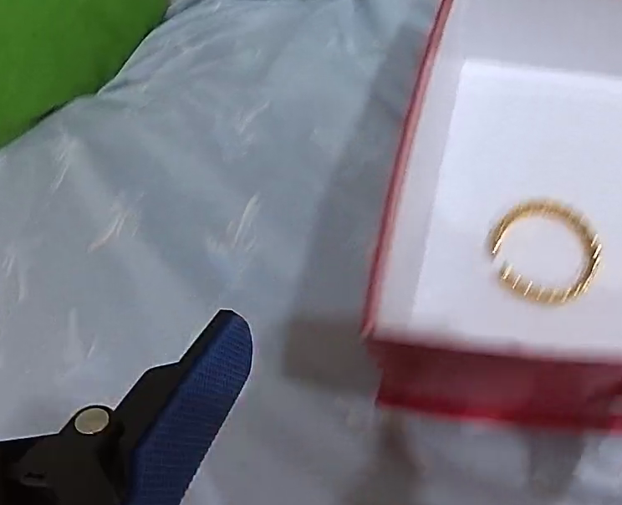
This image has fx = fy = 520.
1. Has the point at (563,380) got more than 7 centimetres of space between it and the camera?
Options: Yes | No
Yes
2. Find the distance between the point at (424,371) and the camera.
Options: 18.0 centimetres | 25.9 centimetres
18.0 centimetres
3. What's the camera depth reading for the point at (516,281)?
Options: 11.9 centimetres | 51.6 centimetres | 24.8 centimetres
24.8 centimetres
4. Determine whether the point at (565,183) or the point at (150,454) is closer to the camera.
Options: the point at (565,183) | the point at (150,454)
the point at (150,454)
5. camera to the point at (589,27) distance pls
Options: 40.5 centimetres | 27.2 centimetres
27.2 centimetres
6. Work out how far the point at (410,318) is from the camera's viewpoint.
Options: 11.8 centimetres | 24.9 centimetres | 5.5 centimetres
24.9 centimetres
